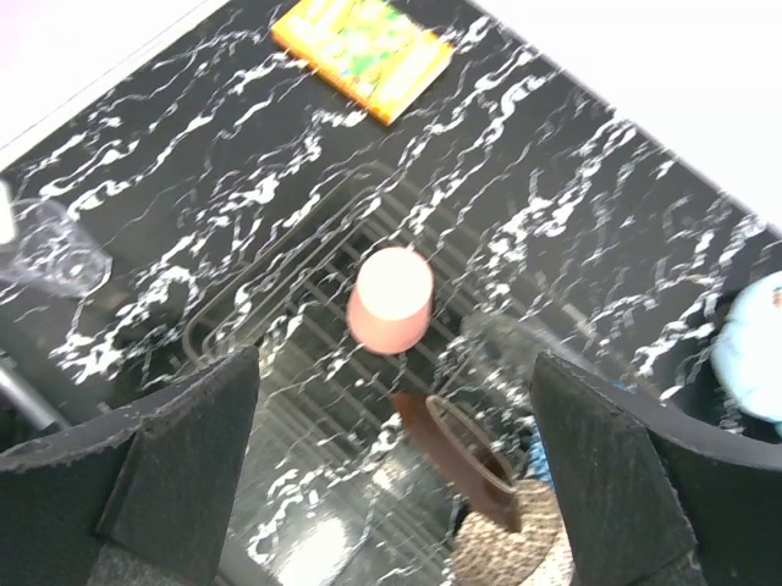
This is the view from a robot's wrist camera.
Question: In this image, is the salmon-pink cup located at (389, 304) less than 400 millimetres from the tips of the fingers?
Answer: yep

